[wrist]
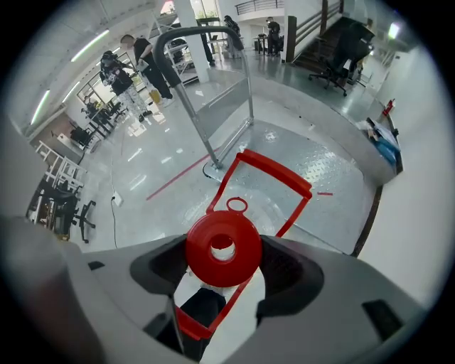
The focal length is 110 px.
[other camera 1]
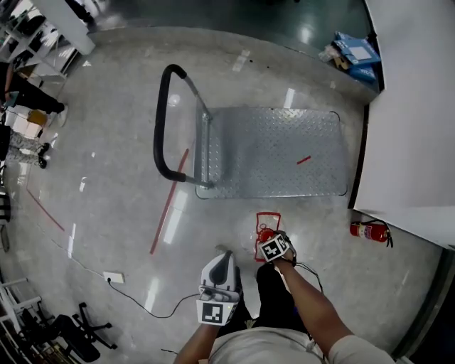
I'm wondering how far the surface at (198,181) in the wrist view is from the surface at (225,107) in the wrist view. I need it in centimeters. 56.9 cm
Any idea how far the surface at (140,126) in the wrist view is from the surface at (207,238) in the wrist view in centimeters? 239.4 cm
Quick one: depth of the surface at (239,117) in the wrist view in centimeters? 109.7 cm
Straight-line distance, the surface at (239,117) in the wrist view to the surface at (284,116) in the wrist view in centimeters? 52.4 cm
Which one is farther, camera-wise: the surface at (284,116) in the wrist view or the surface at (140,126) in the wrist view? The surface at (140,126) in the wrist view
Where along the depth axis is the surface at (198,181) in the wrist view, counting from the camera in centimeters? 84.4 cm
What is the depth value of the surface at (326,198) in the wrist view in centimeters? 47.6 cm
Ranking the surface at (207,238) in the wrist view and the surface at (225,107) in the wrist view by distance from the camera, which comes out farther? The surface at (225,107) in the wrist view
